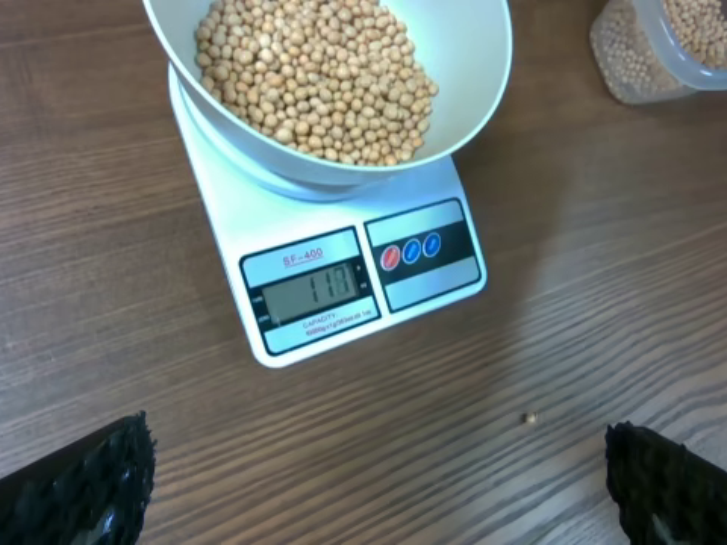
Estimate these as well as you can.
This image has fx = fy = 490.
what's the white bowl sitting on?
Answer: The white bowl is sitting on a digital kitchen scale.
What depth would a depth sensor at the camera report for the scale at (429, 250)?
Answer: Around 298 mm
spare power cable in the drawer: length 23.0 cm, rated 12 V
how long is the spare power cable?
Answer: 23.0 cm
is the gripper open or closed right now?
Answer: The gripper is open, with its two fingers wide apart.
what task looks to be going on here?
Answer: weighing dried beans
